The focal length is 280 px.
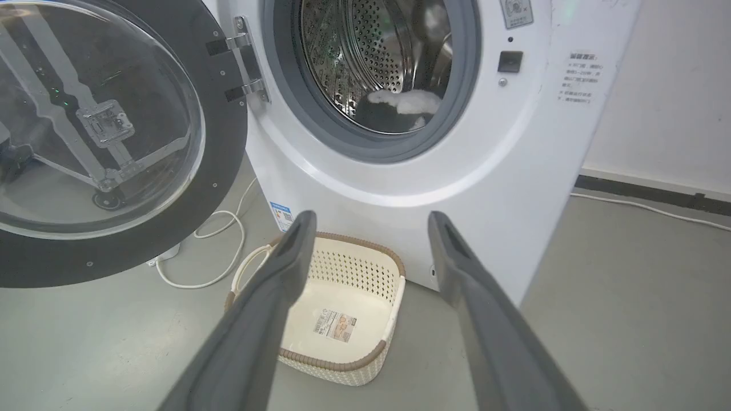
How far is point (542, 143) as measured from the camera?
315 mm

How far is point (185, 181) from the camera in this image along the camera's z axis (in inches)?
16.99

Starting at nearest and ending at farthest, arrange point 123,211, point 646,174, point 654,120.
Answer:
point 123,211 < point 654,120 < point 646,174

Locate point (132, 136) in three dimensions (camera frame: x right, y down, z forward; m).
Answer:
(-0.307, -0.090, 0.364)

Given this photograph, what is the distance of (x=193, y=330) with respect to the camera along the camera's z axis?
0.63 meters

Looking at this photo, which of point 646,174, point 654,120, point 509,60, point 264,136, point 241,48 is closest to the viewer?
point 509,60

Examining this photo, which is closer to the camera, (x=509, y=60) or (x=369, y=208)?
(x=509, y=60)

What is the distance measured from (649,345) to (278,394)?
69.4 cm

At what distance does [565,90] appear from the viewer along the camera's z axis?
0.901 ft

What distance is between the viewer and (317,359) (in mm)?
401

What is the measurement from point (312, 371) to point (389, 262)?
0.23 metres

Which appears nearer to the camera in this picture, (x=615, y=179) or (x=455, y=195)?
(x=455, y=195)

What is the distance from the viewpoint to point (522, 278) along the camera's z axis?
45.4 cm

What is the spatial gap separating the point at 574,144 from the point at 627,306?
48.7cm

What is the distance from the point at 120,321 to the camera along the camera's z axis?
66.7cm

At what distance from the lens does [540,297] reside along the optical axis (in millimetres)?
594

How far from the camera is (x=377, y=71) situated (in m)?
0.71

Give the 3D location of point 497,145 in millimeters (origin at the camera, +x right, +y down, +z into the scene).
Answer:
(174, -75, 359)

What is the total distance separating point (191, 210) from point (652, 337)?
2.861 feet

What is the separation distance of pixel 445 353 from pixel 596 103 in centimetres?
47.5

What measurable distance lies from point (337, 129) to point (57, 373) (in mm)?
818

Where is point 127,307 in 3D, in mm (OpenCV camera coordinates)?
(-606, 268, 700)

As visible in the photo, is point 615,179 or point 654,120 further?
point 615,179
